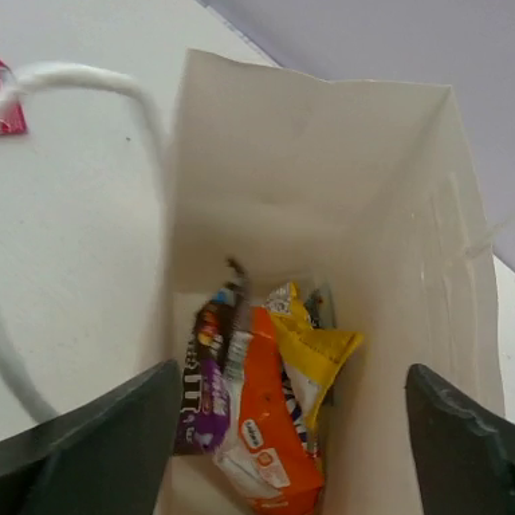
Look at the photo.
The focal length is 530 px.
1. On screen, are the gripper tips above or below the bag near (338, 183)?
The gripper tips appear below the bag near (338, 183) in the image.
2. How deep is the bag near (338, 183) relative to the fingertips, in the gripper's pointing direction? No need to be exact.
The bag near (338, 183) is 15 cm ahead.
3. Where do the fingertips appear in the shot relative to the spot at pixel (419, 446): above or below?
The fingertips appear above the spot at pixel (419, 446) in the shot.
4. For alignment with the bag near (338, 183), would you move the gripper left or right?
Right!
